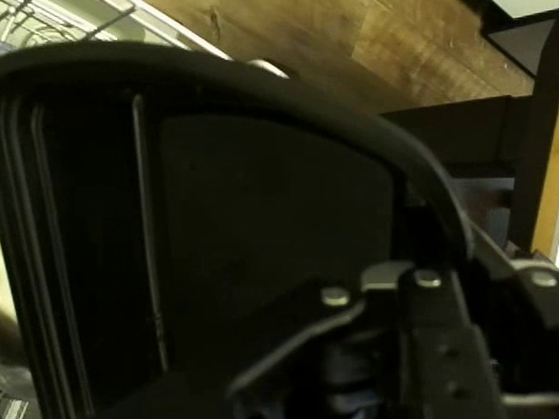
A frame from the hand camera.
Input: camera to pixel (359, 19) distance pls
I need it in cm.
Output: 146.7cm
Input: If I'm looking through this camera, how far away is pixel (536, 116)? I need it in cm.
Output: 61.2cm
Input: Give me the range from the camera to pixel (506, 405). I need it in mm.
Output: 94mm
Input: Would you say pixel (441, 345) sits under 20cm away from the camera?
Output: yes
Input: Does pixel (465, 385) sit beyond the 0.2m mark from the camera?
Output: no
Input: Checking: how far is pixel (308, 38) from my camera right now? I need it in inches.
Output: 54.5in
